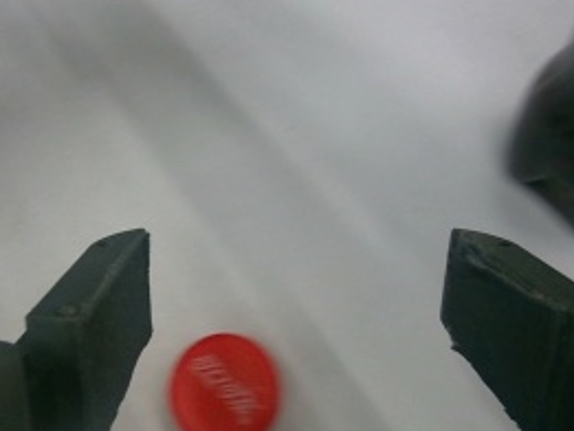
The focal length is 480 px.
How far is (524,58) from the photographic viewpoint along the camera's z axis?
20.6cm

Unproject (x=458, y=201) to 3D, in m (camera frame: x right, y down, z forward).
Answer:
(0.058, -0.005, 0.167)

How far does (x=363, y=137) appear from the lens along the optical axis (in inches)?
7.09

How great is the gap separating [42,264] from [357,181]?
108 millimetres

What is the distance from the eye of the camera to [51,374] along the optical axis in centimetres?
6.3

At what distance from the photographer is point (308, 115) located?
0.18m

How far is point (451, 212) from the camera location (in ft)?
0.54

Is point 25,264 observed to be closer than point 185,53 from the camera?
Yes

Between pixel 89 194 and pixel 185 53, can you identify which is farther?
pixel 185 53

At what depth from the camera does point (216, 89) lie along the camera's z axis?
0.622 ft

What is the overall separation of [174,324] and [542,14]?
206mm

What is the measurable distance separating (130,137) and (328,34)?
96mm

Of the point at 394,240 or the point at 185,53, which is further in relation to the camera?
the point at 185,53

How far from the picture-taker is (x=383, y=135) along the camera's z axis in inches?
7.14

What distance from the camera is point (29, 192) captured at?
16.1cm

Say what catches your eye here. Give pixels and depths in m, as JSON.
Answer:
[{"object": "red cap", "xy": [225, 392], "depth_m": 0.123}]

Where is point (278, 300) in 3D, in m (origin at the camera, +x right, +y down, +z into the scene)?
(-0.003, 0.026, 0.145)

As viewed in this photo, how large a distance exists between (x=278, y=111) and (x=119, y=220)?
7.3 centimetres
